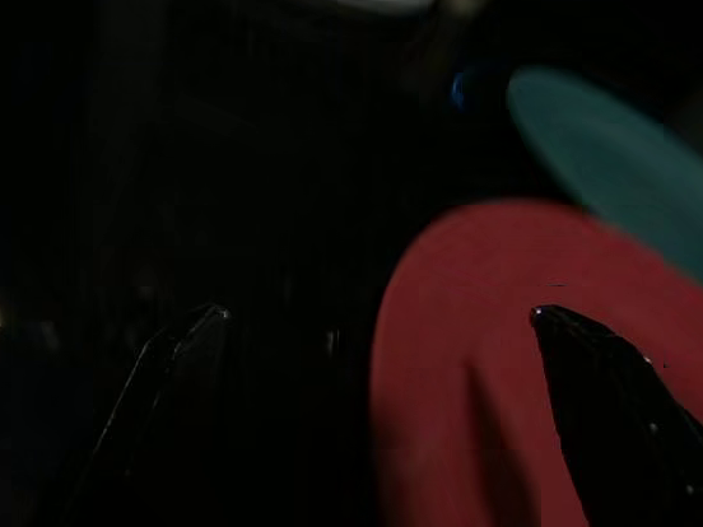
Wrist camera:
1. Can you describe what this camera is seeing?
The view is very dark, with two black gripper fingers reaching in from the bottom. A red, rounded, flat-looking object fills much of the right side, and part of a teal one shows at the upper right. Most of the rest is too dark to make out.
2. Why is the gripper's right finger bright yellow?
It isn't yellow; the right finger is black with a few small shiny spots.
3. Estimate the distance between the camera and the pink plate located at (490,381).
5.7 inches
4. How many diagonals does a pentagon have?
A pentagon has five diagonals.
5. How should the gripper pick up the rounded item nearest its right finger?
Close the fingers gently on its rim, one on each side of the edge, and keep it level while lifting.
